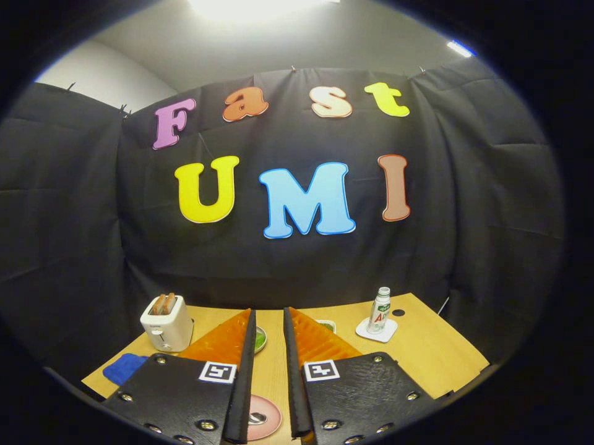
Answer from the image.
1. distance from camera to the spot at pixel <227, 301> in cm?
About 82.7 cm
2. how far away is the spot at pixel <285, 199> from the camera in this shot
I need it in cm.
About 83.1 cm
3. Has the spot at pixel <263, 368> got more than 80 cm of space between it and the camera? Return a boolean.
False
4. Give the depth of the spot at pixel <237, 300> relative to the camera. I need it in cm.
About 82.7 cm
